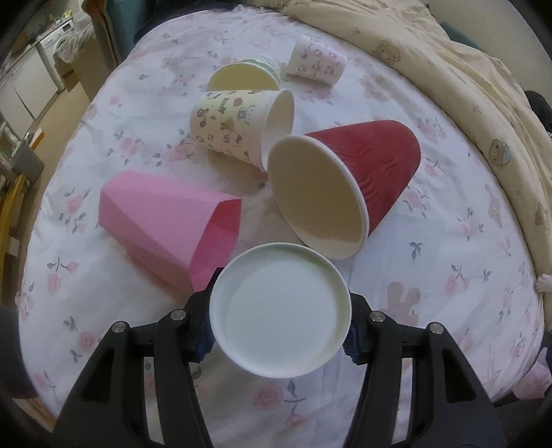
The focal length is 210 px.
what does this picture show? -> A black gripper holding a pale round object over several cups lying on a floral-print cloth.
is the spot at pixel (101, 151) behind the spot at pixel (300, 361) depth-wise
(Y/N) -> Y.
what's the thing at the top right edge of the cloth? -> It's a bunched-up cream fabric with a small print.
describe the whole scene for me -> Several cups, including pink, dark red and patterned ones, lie on their sides on a pale floral cloth. Black gripper fingers at the bottom are around a pale round object, and cream fabric is bunched along the right side.
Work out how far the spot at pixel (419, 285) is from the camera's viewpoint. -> Roughly 0.156 m.
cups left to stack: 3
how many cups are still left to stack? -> 3 cups
